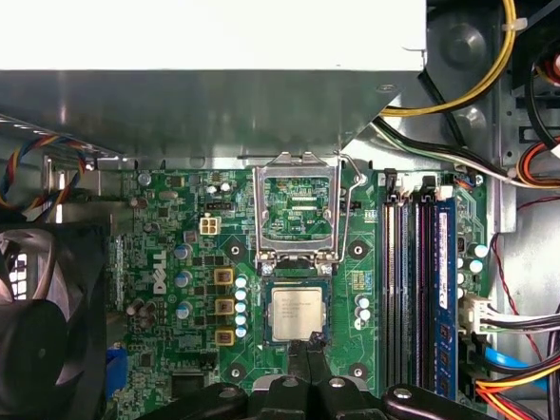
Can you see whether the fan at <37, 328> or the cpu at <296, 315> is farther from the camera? cpu
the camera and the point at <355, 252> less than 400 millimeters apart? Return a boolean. true
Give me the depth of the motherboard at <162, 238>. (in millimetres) 230
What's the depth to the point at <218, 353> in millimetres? 230
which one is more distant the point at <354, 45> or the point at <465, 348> point at <465, 348>
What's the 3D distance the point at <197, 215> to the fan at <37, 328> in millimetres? 112
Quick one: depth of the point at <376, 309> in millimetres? 230
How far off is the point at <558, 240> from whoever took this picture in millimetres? 245
